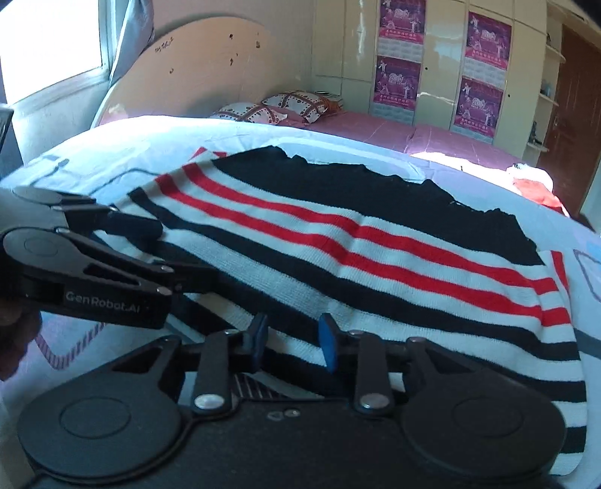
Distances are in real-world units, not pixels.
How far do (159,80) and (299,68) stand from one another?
4.862ft

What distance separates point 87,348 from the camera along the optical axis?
5.77 inches

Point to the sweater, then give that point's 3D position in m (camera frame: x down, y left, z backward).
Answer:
(357, 245), at (-0.009, -0.049, -0.212)

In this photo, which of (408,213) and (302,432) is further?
(408,213)

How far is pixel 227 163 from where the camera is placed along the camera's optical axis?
0.314 metres

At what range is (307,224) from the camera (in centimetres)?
22.8

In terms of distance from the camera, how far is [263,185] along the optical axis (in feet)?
0.946

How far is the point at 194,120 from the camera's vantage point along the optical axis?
0.574 m

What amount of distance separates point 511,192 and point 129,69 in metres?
1.305

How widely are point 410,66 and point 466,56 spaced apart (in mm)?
532

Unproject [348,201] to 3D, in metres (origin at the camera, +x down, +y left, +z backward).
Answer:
(-0.060, -0.058, -0.291)

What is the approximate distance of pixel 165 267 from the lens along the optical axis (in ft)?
0.432

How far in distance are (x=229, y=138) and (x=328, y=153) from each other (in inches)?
7.07

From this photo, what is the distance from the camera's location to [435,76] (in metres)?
1.795

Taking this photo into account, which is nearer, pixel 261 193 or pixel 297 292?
pixel 297 292

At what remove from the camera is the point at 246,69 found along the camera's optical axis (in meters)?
1.448

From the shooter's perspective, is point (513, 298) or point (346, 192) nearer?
point (513, 298)

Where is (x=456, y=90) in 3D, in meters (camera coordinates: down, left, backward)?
(-1.429, -1.398, -1.777)

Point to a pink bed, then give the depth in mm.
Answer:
(432, 137), 1402 mm
